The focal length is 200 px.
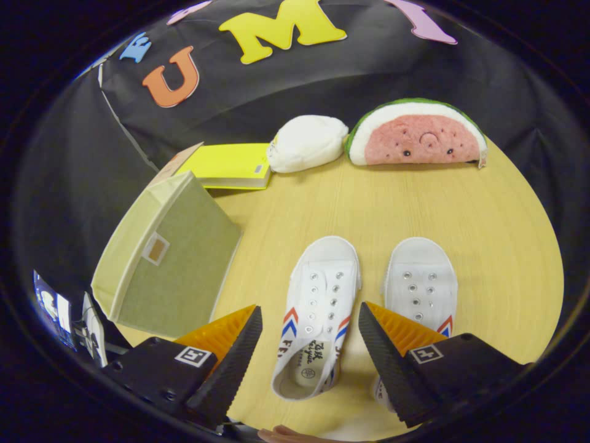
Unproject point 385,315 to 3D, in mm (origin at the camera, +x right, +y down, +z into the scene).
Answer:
(61, 74, 112)

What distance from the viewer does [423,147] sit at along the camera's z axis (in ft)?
0.924

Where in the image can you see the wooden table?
(489, 246)

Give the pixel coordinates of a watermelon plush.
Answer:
[416,133]

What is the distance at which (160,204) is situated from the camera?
370 mm

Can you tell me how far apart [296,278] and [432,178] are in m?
0.327

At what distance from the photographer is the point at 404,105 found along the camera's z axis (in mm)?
263

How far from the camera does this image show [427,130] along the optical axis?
258 millimetres

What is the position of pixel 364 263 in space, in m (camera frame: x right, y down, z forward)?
(0.094, 0.065, 0.251)

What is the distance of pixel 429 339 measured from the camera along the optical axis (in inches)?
2.72

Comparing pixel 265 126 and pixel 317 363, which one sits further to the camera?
pixel 265 126

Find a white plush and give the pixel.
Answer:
(306, 143)

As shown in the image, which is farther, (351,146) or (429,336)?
(351,146)

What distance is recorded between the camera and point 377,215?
298 mm

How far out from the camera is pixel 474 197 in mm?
243

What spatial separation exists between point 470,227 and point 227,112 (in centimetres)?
80.1

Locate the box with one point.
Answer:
(173, 264)

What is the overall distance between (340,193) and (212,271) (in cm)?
28.0

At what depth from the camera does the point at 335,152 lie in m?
0.389

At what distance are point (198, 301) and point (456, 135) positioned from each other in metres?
0.563

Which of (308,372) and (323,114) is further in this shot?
(323,114)

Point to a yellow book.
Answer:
(231, 165)
